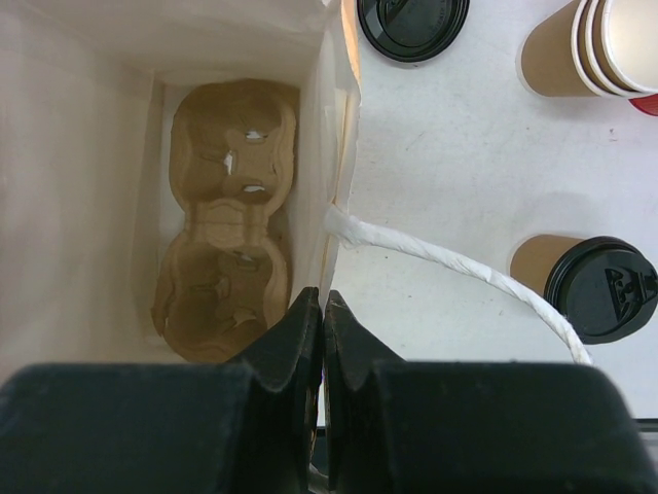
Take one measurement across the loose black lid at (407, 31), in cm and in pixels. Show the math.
Physical span ≈ 8.0 cm
Opposite edges: (363, 31), (459, 31)
Span in the image = 459 - 363 = 96 px
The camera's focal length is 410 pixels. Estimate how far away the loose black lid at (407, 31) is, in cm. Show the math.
Distance = focal length × physical span / span in the image = 410 × 8.0 / 96 = 34.2 cm
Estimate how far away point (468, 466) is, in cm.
2.9
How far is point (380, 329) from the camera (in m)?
0.411
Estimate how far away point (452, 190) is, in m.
0.387
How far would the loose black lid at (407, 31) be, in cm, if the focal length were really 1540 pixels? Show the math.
Distance = focal length × physical span / span in the image = 1540 × 8.0 / 96 = 128.3 cm
